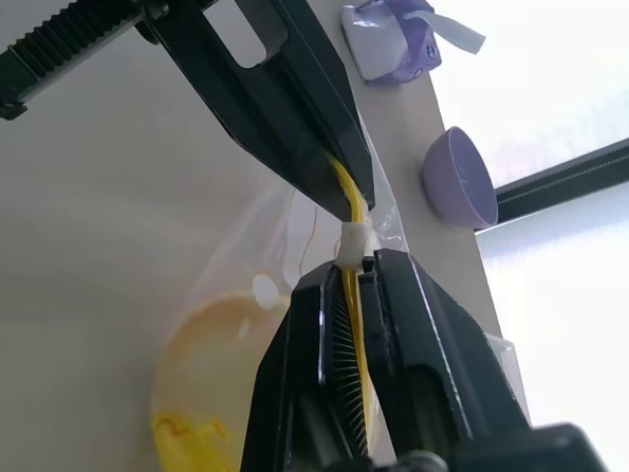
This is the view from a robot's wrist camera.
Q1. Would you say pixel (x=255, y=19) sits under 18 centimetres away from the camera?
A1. yes

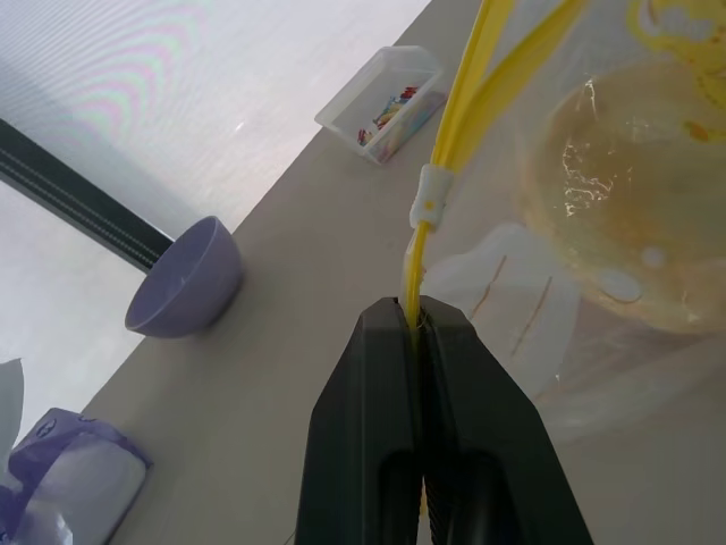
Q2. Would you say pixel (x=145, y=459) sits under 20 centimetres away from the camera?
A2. no

